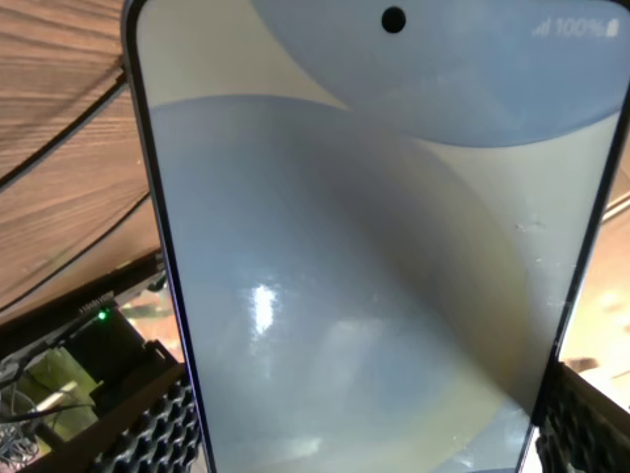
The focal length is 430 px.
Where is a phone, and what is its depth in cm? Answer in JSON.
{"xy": [385, 137], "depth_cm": 6.7}
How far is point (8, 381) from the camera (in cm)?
39.9
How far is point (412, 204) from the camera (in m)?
0.07
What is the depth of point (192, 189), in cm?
7.1
